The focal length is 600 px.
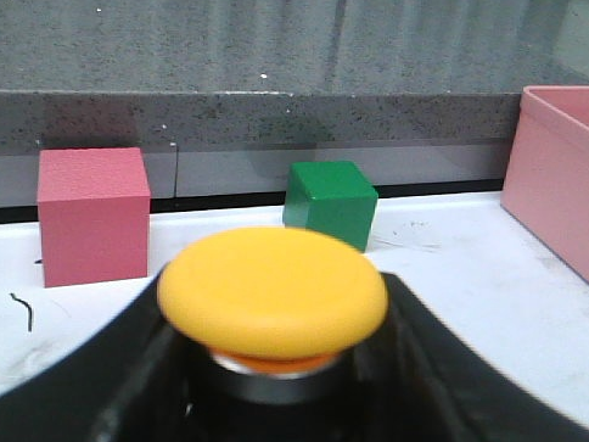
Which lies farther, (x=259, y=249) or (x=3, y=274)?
(x=3, y=274)

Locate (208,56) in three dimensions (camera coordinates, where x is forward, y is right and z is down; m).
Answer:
(0.457, -0.067, -0.128)

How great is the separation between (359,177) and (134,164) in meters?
0.153

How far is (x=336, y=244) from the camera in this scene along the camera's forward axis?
0.361ft

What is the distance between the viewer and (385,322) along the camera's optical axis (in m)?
0.099

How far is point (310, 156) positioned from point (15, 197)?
20.8 cm

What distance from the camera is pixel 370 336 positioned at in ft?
0.330

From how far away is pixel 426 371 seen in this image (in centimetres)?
8.3

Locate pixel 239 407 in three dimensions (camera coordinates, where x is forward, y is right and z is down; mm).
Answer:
(94, -8, 28)

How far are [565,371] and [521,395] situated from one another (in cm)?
30.9

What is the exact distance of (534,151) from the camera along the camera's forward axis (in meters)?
0.458

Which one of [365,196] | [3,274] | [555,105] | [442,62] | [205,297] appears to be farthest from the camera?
[442,62]

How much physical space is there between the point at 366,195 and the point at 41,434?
34.6 cm

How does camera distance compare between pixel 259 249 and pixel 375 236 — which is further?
pixel 375 236

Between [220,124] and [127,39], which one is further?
[127,39]

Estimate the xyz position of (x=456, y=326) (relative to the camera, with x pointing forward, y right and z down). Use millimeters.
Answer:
(374, 99, 64)

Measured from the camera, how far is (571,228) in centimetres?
43.4

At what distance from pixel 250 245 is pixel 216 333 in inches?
0.88

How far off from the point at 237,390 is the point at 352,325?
0.020 metres

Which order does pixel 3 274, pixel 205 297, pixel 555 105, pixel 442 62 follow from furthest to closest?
1. pixel 442 62
2. pixel 555 105
3. pixel 3 274
4. pixel 205 297

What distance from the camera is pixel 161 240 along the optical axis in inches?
15.96

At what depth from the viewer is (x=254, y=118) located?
41.4 centimetres

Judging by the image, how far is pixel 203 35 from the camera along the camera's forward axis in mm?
501
